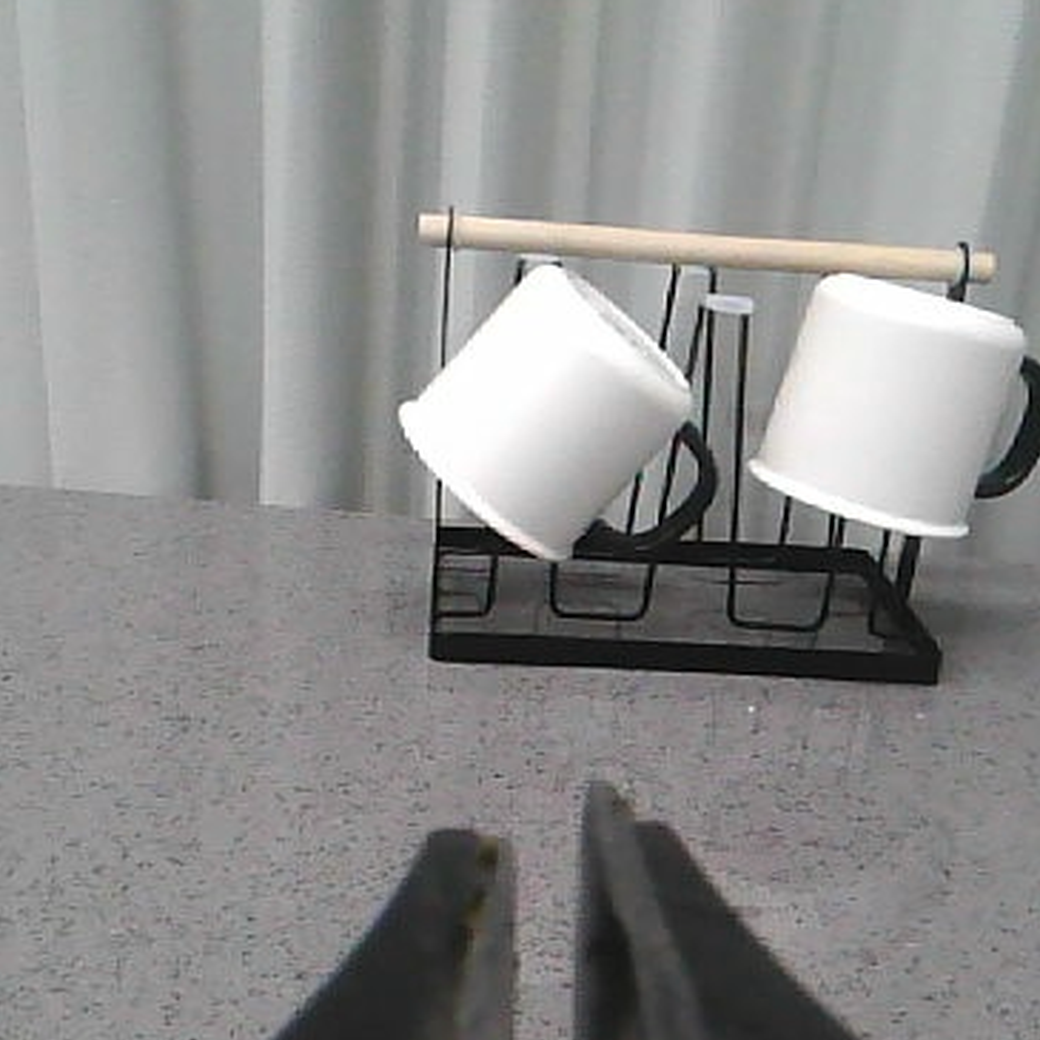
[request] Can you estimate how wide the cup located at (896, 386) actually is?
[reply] around 0.089 m
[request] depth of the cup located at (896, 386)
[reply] around 0.537 m
